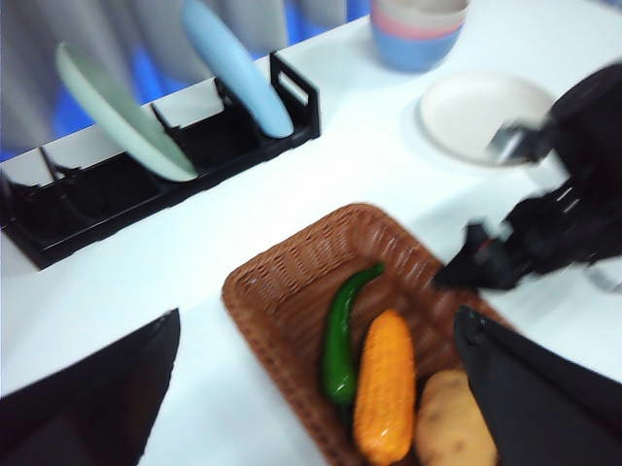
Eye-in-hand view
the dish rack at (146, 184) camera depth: 0.574 m
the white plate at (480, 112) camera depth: 0.668 m
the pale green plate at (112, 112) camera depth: 0.437 m
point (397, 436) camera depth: 0.334 m
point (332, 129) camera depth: 0.660 m
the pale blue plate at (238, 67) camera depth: 0.477 m
